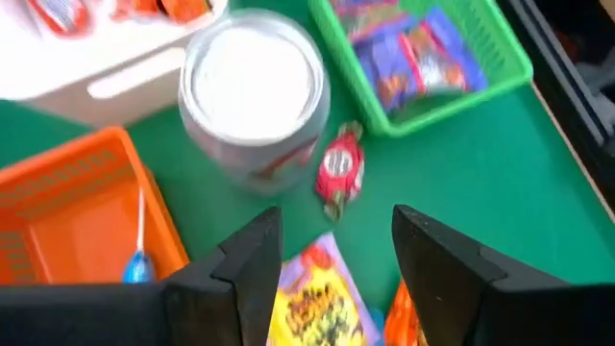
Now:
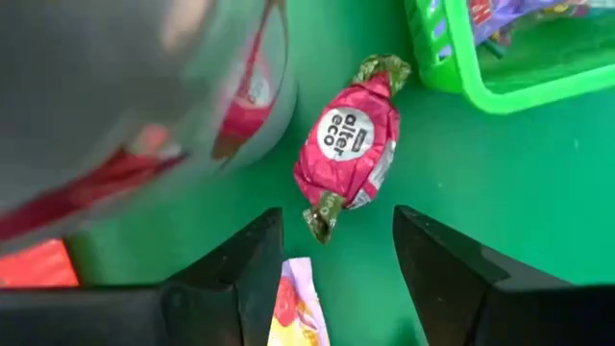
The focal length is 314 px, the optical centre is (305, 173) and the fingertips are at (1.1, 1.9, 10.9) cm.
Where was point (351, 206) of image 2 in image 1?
[348, 198]
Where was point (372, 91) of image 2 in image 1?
[346, 139]
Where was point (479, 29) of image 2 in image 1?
[387, 104]
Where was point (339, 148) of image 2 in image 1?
[336, 169]
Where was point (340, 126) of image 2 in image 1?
[335, 159]
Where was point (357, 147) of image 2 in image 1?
[345, 167]
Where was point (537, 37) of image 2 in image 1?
[418, 106]
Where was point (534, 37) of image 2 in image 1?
[416, 106]
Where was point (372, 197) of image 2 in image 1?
[358, 192]
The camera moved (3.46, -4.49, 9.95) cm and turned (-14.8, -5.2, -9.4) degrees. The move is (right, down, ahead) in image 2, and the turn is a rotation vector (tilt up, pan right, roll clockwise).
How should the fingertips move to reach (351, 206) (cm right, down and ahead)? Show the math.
Same point in image 1: (348, 198)
Lens distortion: small
Corrected for the turn = (348, 198) rotated by (14.8, 5.2, 9.4) degrees = (380, 126)
Disparity in y = 126 − 206 = -80 px
Pixels from centre = 126 − 173 = -47 px
Depth = (focal length × move down − pixels from centre × move ahead) / disparity = (314 × (-4.49) − (-47) × 9.95) / (-80) = (-1409.86 − (-467.65)) / (-80) = -942.21 / (-80) = 11.8 cm
Right of the camera = (x − centre x) × depth / focal length = (351 − 305) × 11.8 / 314 = 1.7 cm
Down from the camera = (y − centre y) × depth / focal length = (206 − 173) × 11.8 / 314 = 1.2 cm
From the fingertips = (right, down, depth) − fingertips = (1.7, 1.2, 11.8) − (1.1, 1.9, 10.9) = (0.6, -0.7, 0.9) cm
Would the fingertips close on that exact spot? maybe
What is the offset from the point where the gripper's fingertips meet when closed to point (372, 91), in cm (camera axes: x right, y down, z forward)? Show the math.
Same point in image 1: (346, 139)
Lens distortion: small
Corrected for the turn = (346, 139) rotated by (14.8, 5.2, 9.4) degrees = (391, 62)
Disparity in y = 62 − 91 = -29 px
Pixels from centre = 62 − 173 = -111 px
Depth = (focal length × move down − pixels from centre × move ahead) / disparity = (314 × (-4.49) − (-111) × 9.95) / (-29) = (-1409.86 − (-1104.45)) / (-29) = -305.41 / (-29) = 10.5 cm
Right of the camera = (x − centre x) × depth / focal length = (372 − 305) × 10.5 / 314 = 2.2 cm
Down from the camera = (y − centre y) × depth / focal length = (91 − 173) × 10.5 / 314 = -2.7 cm
From the fingertips = (right, down, depth) − fingertips = (2.2, -2.7, 10.5) − (1.1, 1.9, 10.9) = (1.1, -4.6, -0.4) cm
Would the fingertips close on that exact spot? no
